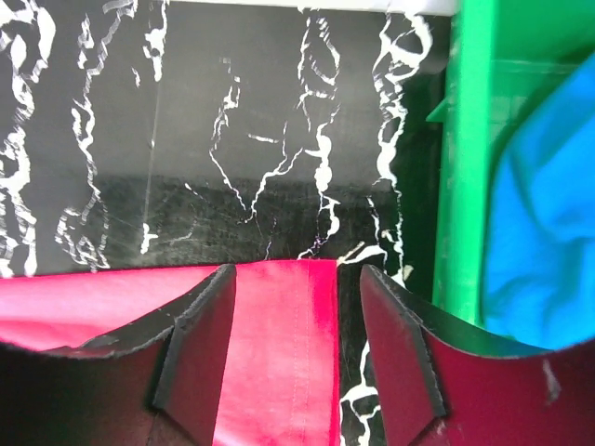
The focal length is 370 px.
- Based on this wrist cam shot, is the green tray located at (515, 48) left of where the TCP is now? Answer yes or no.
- No
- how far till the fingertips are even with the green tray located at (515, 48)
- Roughly 0.098 m
